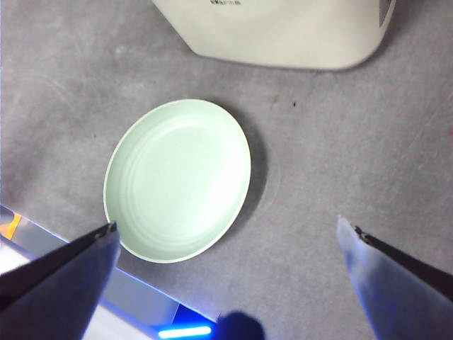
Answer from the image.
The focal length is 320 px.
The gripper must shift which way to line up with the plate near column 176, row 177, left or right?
left
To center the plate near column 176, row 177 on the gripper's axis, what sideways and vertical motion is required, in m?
left 0.07 m / down 0.08 m
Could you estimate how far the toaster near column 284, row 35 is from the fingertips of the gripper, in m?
0.24 m
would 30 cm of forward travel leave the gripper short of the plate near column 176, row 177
no
